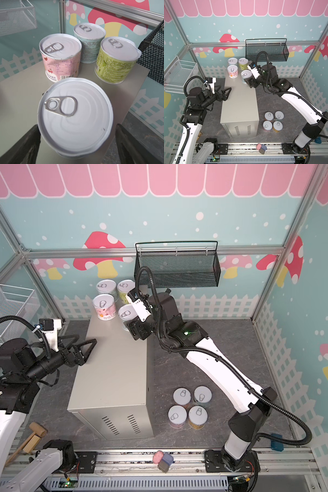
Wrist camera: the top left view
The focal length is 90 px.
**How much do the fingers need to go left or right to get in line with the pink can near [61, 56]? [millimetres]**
Left: 25 millimetres.

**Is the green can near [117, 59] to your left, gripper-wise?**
No.

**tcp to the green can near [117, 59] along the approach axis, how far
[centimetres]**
8.9 centimetres.

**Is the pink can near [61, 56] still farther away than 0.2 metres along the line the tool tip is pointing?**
No.

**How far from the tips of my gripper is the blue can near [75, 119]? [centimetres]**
1.5 centimetres.

